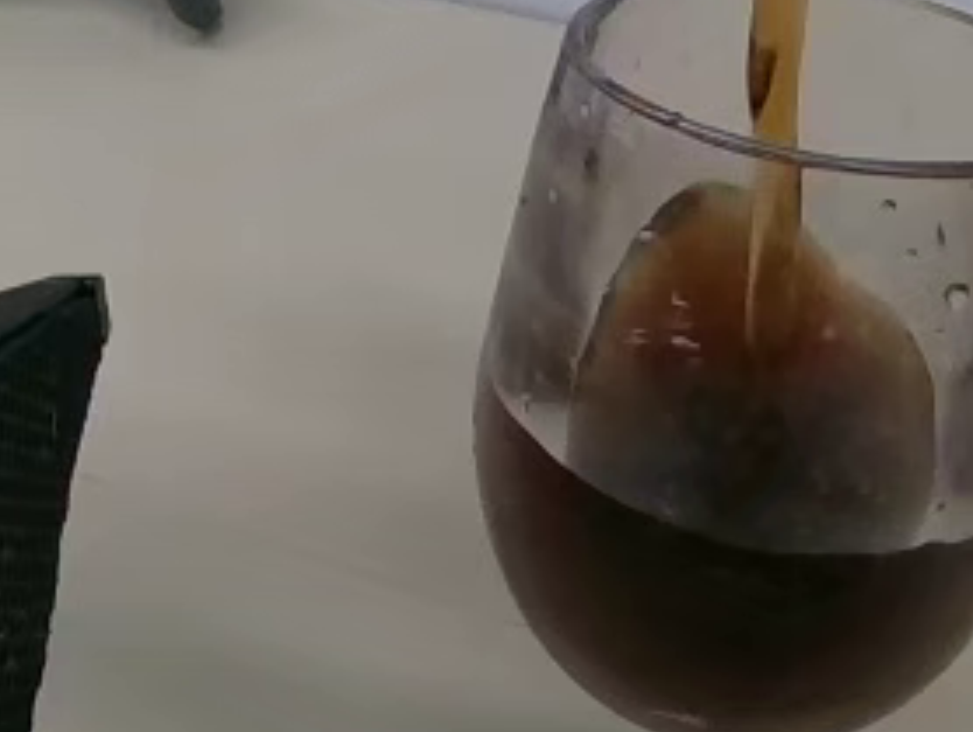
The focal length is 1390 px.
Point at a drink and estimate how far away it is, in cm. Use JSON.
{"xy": [722, 646], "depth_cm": 16.0}
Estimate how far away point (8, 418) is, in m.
0.081
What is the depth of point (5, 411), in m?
0.081
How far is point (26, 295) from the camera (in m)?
0.092
